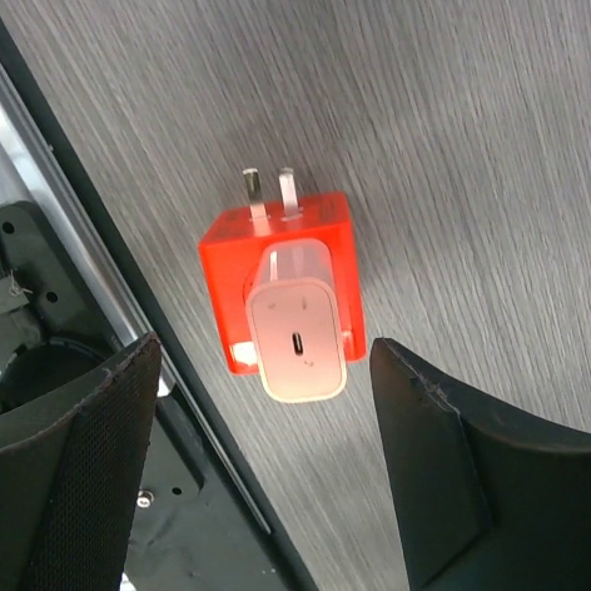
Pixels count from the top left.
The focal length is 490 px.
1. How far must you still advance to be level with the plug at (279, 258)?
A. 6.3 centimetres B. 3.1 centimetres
B
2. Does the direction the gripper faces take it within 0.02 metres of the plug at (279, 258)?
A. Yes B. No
A
